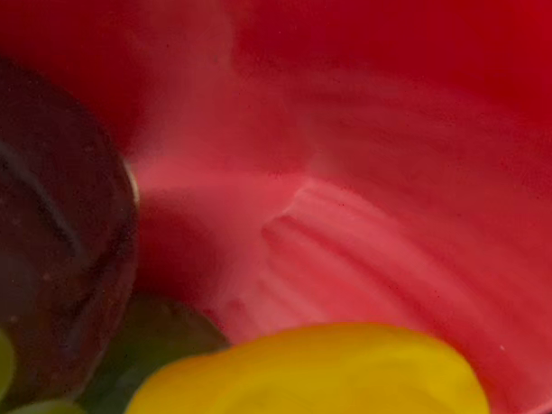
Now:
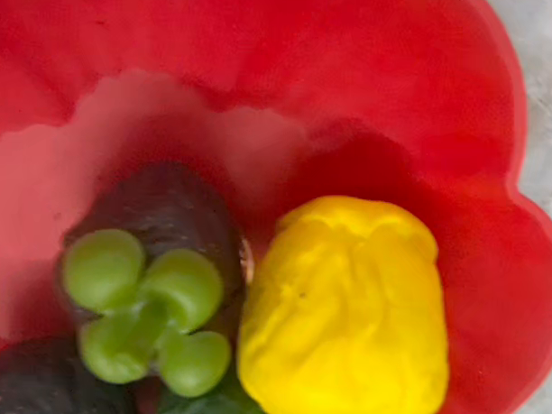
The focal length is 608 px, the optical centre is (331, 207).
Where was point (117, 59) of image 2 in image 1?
out of view
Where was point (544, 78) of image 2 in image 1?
out of view
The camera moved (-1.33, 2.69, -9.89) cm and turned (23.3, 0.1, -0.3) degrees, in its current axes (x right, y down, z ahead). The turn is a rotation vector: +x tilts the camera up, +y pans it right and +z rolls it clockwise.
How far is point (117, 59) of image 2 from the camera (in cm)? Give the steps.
Match in image 1: out of view, so can't triangulate
Depth by eye: about 18.1 cm
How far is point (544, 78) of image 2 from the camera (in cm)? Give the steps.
Match in image 1: out of view, so can't triangulate
Depth by eye: about 21.1 cm
